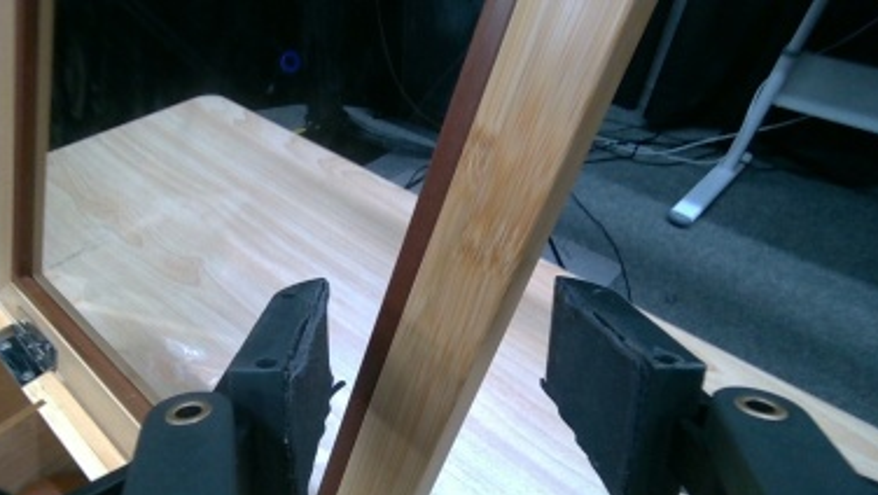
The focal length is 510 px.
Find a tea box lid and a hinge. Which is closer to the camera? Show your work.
Tea box lid: at (486, 234), depth ≈ 9.1 cm
Hinge: at (26, 349), depth ≈ 21.8 cm
Compare the depths: 9.1 < 21.8
Closer to the camera: tea box lid
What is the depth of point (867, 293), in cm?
126.3
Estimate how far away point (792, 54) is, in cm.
135.4
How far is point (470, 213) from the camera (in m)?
0.09
